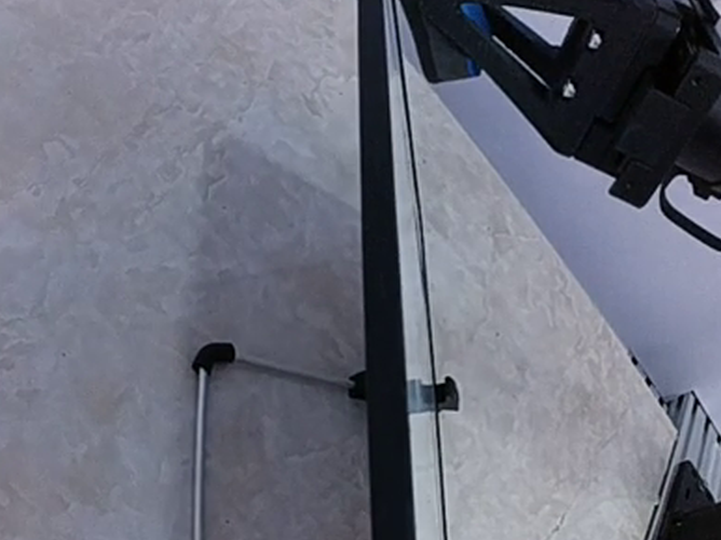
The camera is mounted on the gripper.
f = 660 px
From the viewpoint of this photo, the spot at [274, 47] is 51.7 centimeters away.
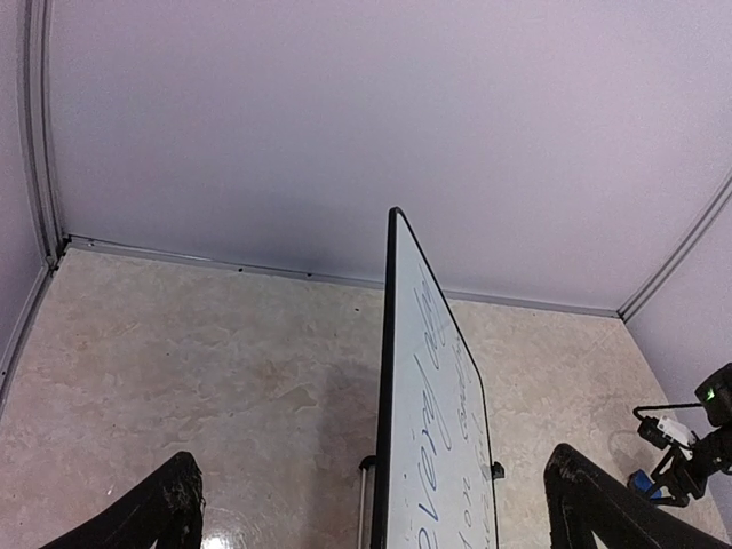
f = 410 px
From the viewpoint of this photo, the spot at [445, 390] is 31.2 centimeters away.
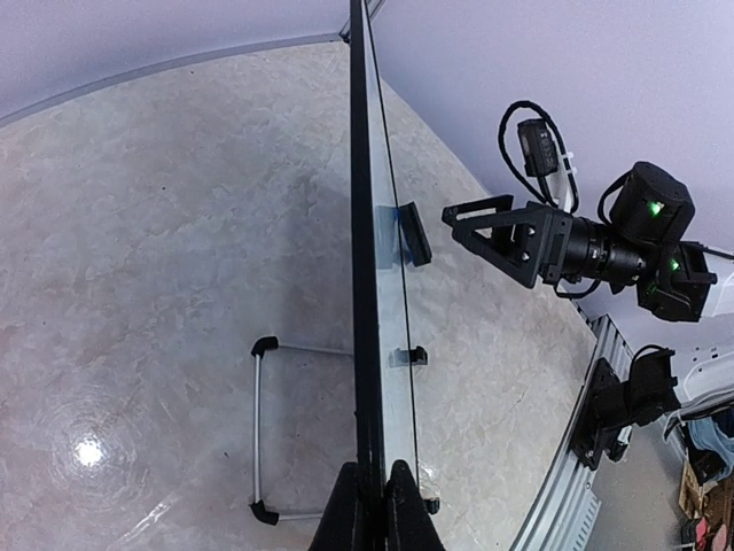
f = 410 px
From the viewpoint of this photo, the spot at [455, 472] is 38.1 centimeters away.
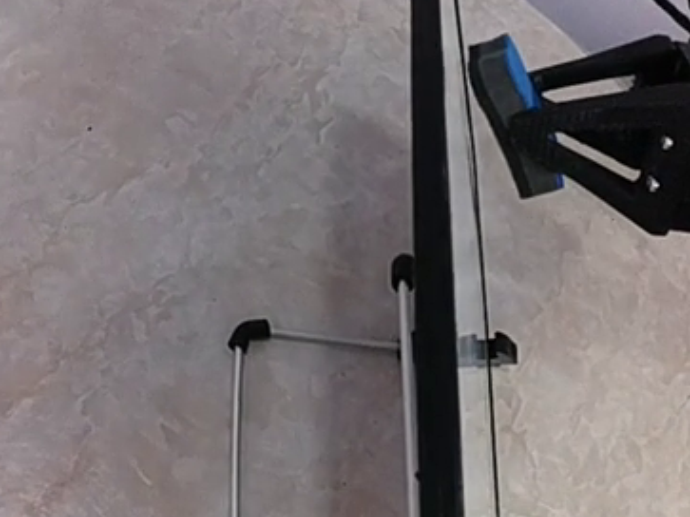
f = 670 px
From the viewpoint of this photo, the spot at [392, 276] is 42.2 centimeters away.
